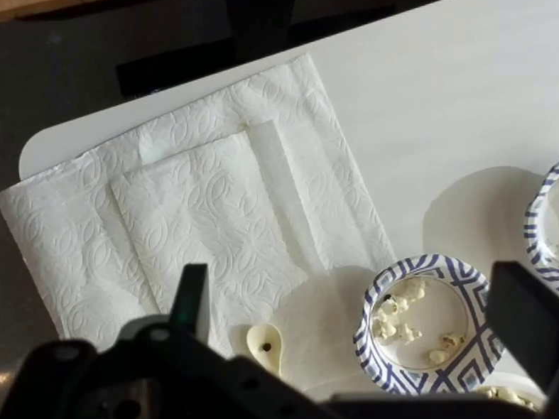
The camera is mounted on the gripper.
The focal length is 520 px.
Which is more close to camera, the spot at pixel (281, 242) or the spot at pixel (62, 72)? Answer: spot at pixel (281, 242)
Which is more close to camera, the spot at pixel (24, 119) or the spot at pixel (367, 111)? Answer: spot at pixel (367, 111)
Which is more close to camera, the spot at pixel (407, 151) or the spot at pixel (18, 353)? Answer: spot at pixel (407, 151)
